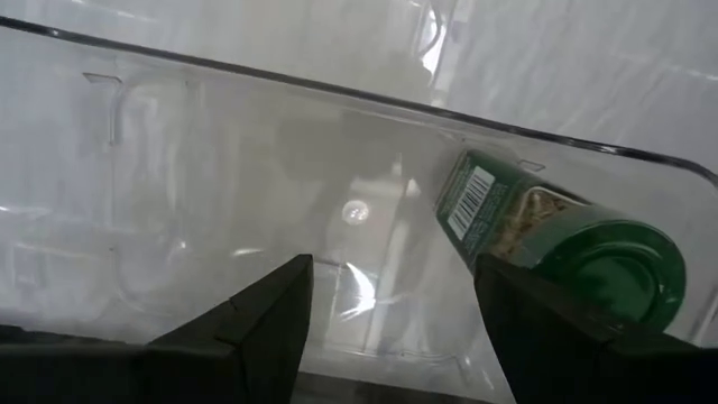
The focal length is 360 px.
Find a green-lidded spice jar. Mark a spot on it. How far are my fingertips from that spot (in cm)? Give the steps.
Where the fingertips would meet: pixel (395, 270), depth ≈ 11.0 cm
Green-lidded spice jar: pixel (577, 236), depth ≈ 10.0 cm
Forward = object depth - fingertip depth = 10.0 - 11.0 = -1.0 cm
Right of the fingertips ≈ 5.0 cm
Down from the fingertips ≈ -1.1 cm
Total distance = √(forward² + right² + down²) = √((-1.0)² + 5.0² + (-1.1)²) = 5.2 cm
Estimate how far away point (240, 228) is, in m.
0.209
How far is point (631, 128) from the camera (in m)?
0.193
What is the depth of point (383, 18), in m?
0.175
